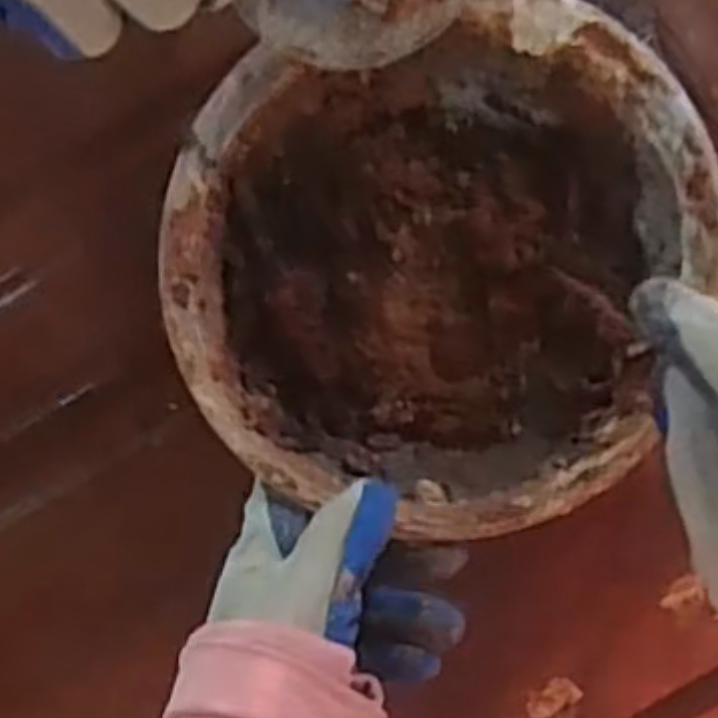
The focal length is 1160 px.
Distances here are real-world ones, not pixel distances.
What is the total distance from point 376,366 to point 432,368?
0.03 metres

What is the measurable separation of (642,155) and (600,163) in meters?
0.02

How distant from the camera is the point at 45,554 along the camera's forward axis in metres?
0.51

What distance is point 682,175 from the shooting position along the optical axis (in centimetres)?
46.6

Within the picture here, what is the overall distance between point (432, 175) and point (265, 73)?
87mm

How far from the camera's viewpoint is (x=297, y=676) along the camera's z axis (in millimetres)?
353

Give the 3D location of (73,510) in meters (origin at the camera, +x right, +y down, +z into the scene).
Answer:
(-0.130, 0.069, 0.515)

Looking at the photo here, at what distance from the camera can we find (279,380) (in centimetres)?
48.9

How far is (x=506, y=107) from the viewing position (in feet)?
1.68

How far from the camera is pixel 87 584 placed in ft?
1.67

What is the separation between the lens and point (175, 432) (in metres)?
0.52

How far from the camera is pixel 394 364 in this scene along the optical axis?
1.665 ft

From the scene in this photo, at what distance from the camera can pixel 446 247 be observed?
0.52 meters

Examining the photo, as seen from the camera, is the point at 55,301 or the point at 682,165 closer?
the point at 682,165

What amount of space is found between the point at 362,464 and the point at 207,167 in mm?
134

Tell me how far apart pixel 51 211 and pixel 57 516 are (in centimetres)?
13.7

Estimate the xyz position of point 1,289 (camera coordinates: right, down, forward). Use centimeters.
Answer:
(-16.1, -3.1, 51.9)

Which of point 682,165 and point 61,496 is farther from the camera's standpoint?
point 61,496

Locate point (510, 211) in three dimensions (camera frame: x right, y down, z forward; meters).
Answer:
(0.062, -0.059, 0.499)

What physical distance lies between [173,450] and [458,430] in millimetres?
127
